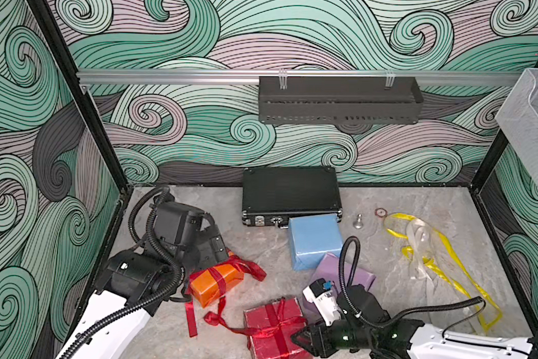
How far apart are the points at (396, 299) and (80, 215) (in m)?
0.890
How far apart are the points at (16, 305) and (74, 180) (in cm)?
35.9
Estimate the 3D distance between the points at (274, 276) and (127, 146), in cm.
61.5
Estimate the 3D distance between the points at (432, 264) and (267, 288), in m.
0.461
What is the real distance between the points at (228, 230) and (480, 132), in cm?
82.3
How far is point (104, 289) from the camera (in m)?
0.460
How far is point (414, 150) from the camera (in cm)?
118.3
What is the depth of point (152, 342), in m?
0.898
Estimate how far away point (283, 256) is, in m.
1.062
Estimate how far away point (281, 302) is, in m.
0.882
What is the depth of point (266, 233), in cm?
111.6
